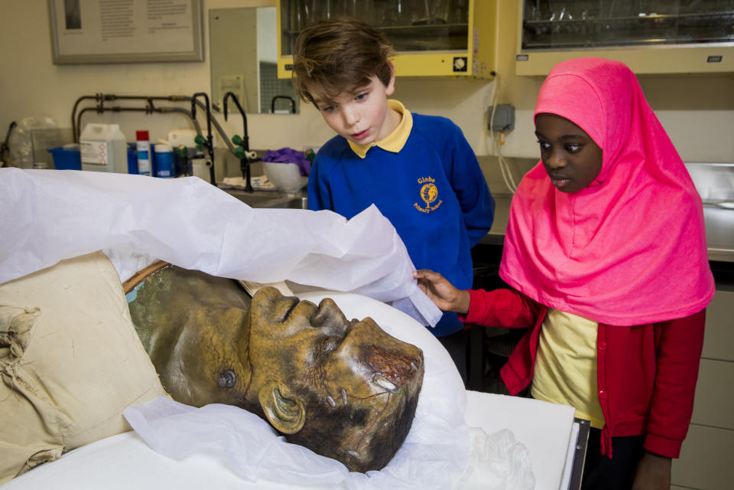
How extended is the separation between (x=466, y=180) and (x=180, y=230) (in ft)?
2.88

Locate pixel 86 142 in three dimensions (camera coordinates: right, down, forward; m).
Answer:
(-1.36, -0.50, 2.94)

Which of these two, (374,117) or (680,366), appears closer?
(680,366)

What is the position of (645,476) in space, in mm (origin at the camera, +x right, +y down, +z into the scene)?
(527, 437, 1146)

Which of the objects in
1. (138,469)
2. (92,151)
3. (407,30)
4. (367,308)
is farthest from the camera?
(92,151)

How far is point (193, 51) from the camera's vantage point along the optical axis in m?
3.03

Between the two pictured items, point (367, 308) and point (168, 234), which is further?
point (367, 308)

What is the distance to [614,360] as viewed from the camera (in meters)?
1.16

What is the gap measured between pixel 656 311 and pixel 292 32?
6.48ft

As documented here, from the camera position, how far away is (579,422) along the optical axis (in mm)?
1003

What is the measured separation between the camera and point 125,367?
843mm

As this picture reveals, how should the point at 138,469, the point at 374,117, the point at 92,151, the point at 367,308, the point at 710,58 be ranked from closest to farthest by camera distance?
the point at 138,469 → the point at 367,308 → the point at 374,117 → the point at 710,58 → the point at 92,151

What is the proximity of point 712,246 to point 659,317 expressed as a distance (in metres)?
0.84

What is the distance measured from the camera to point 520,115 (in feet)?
8.55

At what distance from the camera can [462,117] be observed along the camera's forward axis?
8.84 feet

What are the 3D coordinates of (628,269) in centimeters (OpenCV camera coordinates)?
(51, 5, 118)

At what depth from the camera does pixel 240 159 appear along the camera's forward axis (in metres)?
2.90

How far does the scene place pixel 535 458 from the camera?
0.88 m

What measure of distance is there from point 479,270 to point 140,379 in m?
1.54

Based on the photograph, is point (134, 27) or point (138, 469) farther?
point (134, 27)

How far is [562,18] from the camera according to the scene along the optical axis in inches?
88.7

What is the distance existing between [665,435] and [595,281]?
31 centimetres

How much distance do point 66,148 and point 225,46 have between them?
38.2 inches
